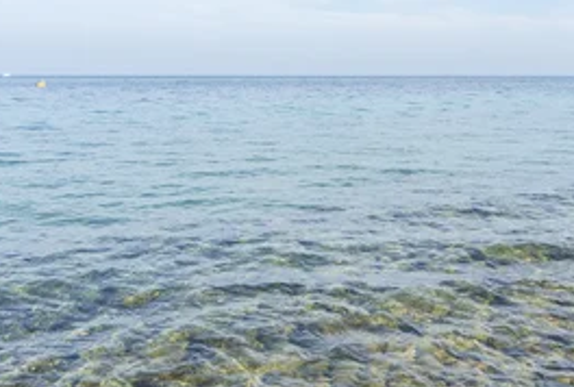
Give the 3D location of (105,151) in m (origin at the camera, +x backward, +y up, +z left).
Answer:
(-33.30, 1.84, 8.00)

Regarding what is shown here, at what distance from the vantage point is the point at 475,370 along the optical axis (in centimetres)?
856

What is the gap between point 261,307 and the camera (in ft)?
36.9

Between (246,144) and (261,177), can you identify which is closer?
(261,177)

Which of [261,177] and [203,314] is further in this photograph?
[261,177]

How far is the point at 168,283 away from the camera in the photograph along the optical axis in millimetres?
12699

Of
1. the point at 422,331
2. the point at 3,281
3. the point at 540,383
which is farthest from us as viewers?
the point at 3,281

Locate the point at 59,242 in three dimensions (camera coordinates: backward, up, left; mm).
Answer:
(-15959, -1086, 4805)

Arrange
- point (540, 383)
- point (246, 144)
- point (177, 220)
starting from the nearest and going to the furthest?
point (540, 383), point (177, 220), point (246, 144)

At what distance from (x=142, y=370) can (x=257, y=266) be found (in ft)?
16.0

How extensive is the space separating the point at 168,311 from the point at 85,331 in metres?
1.27

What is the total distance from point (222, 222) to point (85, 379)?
896 centimetres

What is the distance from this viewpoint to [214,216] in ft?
60.5

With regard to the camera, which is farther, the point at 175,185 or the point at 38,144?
the point at 38,144

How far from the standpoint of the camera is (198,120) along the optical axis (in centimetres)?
5357

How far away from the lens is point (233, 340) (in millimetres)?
9938

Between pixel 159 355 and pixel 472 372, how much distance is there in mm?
4075

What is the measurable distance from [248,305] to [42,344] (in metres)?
3.01

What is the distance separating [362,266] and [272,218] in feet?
16.4

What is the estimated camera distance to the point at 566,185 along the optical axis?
22.5 meters

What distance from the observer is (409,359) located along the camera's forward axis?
9004mm

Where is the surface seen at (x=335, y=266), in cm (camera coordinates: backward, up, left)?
(-1348, -141, -96)

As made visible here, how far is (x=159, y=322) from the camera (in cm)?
1074
